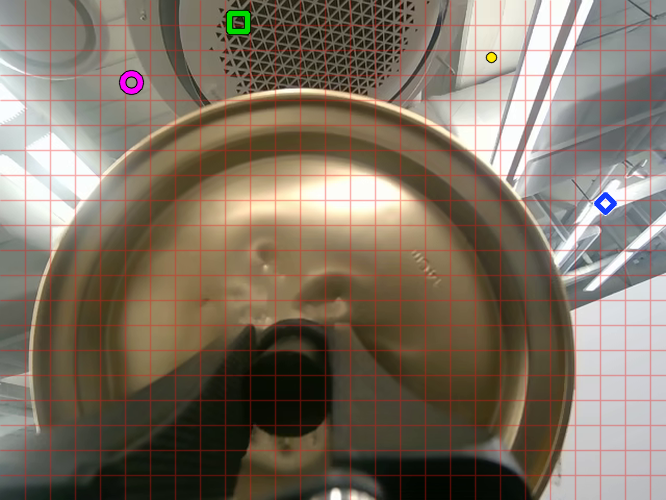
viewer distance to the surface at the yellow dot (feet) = 7.8
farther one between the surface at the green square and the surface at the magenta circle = surface at the magenta circle
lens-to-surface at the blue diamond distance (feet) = 11.9
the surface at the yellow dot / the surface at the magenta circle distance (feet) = 6.6
